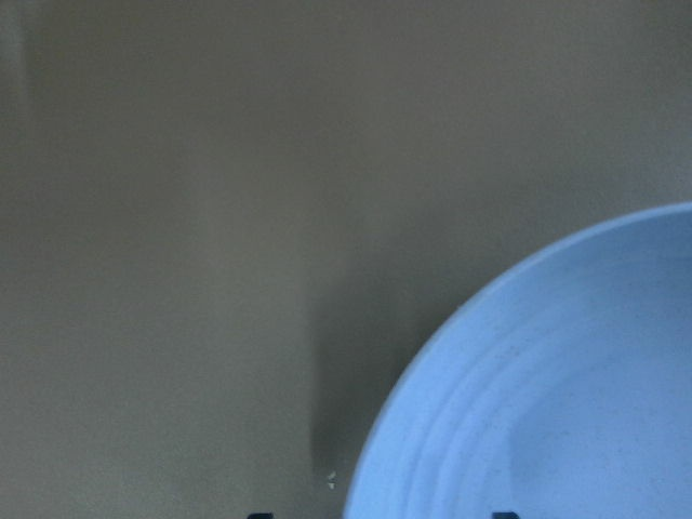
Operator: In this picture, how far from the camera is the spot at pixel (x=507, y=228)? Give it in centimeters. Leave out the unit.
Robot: 17.4
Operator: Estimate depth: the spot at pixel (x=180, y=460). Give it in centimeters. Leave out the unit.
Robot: 17.7
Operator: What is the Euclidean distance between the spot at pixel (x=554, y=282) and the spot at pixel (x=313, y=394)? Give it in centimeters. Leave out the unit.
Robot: 8.8
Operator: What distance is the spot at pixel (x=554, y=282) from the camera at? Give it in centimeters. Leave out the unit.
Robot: 15.5
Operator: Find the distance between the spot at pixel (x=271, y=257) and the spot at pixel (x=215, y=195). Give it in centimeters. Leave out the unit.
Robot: 3.0
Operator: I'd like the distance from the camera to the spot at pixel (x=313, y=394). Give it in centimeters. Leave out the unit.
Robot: 17.6
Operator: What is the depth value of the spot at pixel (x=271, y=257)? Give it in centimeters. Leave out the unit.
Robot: 17.6
